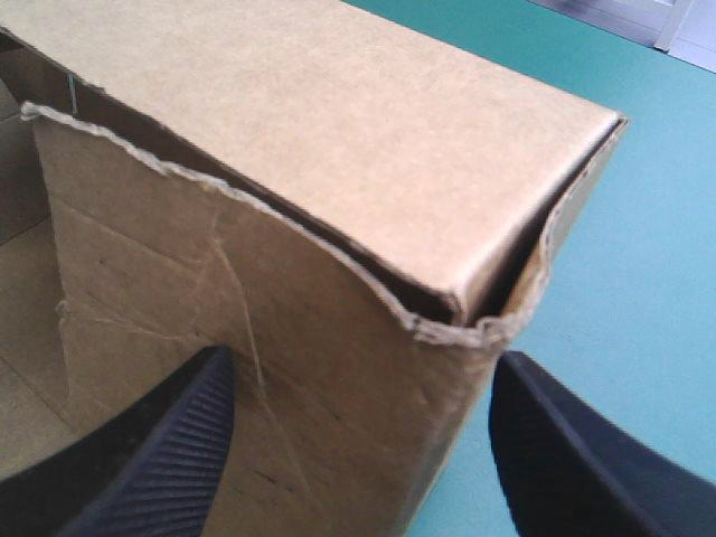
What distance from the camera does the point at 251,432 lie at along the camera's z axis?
139mm

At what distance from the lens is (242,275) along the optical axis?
0.11 meters

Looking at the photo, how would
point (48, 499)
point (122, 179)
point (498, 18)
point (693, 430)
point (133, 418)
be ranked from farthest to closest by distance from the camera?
1. point (498, 18)
2. point (693, 430)
3. point (122, 179)
4. point (133, 418)
5. point (48, 499)

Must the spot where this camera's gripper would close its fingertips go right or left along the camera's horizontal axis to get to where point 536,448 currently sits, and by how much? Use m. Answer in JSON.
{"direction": "right", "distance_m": 0.030}

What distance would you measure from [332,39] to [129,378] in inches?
4.46

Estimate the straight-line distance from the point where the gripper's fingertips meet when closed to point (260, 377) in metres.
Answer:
0.02

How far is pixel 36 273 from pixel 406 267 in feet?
0.95

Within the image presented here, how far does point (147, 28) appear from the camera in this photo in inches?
5.76

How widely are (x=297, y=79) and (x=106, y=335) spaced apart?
0.288ft

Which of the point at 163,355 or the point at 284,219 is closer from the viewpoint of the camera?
the point at 284,219

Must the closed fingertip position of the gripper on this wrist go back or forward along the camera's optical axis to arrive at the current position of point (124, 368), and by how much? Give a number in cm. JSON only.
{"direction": "forward", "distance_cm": 3.6}

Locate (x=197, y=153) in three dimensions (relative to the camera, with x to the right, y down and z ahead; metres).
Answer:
(-0.033, -0.018, 0.115)

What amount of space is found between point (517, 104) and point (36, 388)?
0.26m

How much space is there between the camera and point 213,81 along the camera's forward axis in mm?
132

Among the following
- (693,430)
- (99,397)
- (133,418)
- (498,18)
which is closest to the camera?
(133,418)

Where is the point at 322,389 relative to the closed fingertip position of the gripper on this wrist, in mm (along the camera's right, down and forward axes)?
(-9, -1, -5)

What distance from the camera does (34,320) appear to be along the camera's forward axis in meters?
0.30

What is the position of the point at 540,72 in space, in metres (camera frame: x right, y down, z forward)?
(0.151, -0.140, 0.456)

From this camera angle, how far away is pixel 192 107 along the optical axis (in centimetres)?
12.3

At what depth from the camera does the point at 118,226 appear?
0.419 ft

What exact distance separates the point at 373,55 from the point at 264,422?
0.332 ft

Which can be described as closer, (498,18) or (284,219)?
(284,219)

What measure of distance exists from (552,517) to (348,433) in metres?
0.04

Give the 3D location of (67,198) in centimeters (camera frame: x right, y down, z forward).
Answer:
(-6.9, -1.0, 13.3)

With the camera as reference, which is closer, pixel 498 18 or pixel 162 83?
pixel 162 83

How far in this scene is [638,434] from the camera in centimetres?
27.4

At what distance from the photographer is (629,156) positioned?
15.62 inches
